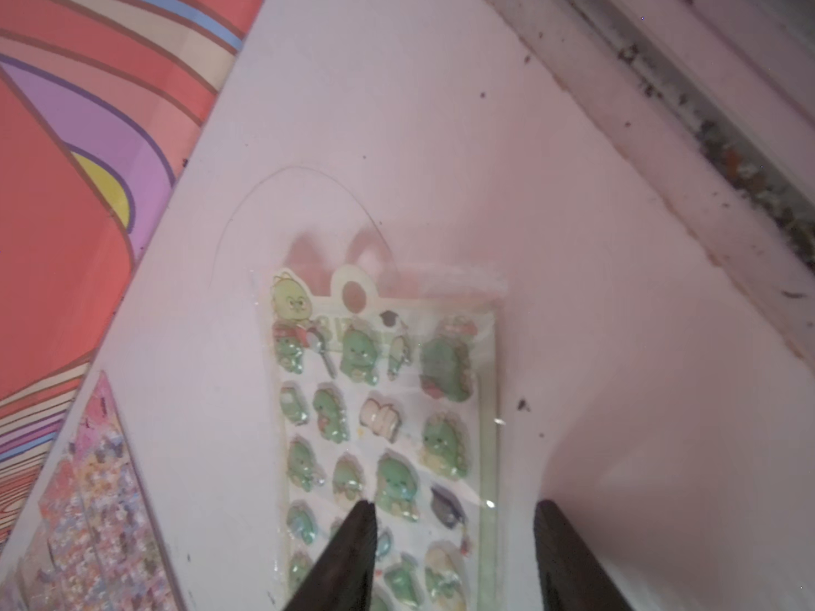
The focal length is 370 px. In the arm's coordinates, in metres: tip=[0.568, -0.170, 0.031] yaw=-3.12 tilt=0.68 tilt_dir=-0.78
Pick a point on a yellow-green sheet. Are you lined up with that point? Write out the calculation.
Yellow-green sheet: pixel (394, 417)
Where the gripper would land if lowered vertically: (486, 495)
Gap right in the image ~ -0.035 m
Gap up in the image ~ 0.017 m
Image right, in the arm's axes = (cos(yaw), sin(yaw)) = (cos(-3.12), sin(-3.12)) = (-1.000, -0.022)
Image up, in the arm's axes = (-sin(yaw), cos(yaw)) = (0.022, -1.000)
Move = gap right * image right + gap up * image up = -0.035 * (-1.000, -0.022) + 0.017 * (0.022, -1.000) = (0.035, -0.016) m
New position = tip + move = (0.568, -0.170) + (0.035, -0.016) = (0.603, -0.186) m
Length of the move = sqrt(0.035**2 + (-0.016)**2) = 0.038 m
Lined up (within 0.02 m)? 0.038 >= 0.02, so no
